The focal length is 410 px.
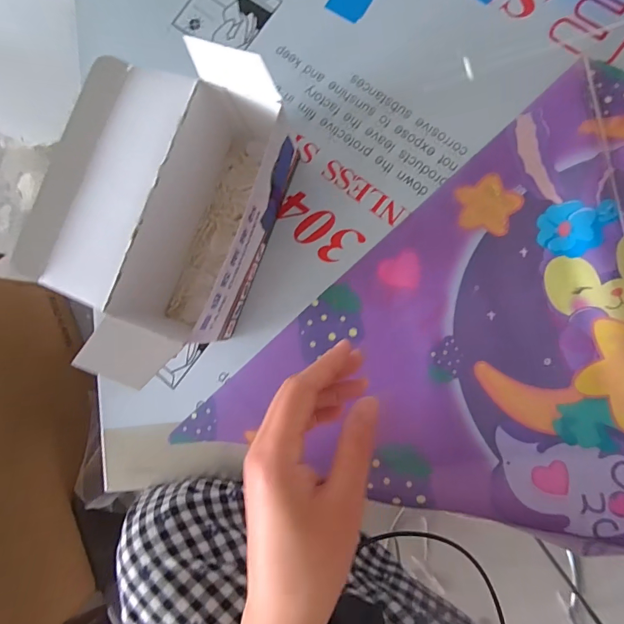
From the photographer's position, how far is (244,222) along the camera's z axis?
336mm

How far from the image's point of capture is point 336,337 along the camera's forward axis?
1.362ft

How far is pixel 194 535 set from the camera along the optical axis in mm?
354

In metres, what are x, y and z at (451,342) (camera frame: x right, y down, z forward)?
(0.135, 0.028, 0.397)

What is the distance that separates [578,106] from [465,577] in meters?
0.851

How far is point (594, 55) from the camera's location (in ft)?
1.262

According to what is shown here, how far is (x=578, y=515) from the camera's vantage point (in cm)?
37.6

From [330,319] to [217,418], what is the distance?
15.4 cm

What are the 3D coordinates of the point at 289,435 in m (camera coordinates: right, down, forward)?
(-0.012, 0.064, 0.220)

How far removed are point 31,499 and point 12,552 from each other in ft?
0.256

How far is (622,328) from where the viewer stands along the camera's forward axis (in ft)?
1.219

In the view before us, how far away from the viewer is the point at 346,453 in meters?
0.225

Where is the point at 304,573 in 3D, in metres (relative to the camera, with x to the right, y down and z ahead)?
(-0.003, 0.126, 0.206)

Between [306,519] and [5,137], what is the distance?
1.209 m

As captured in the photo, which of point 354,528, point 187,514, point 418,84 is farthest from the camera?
point 418,84

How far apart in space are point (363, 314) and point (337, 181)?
141 mm

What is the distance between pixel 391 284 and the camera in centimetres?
40.8

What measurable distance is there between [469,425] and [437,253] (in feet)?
0.548

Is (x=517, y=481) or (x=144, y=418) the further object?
(x=144, y=418)

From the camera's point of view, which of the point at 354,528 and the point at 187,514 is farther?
the point at 187,514

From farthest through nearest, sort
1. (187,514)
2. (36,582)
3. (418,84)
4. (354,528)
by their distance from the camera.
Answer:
(36,582)
(418,84)
(187,514)
(354,528)

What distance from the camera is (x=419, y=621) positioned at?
358mm

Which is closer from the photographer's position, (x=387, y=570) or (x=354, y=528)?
(x=354, y=528)
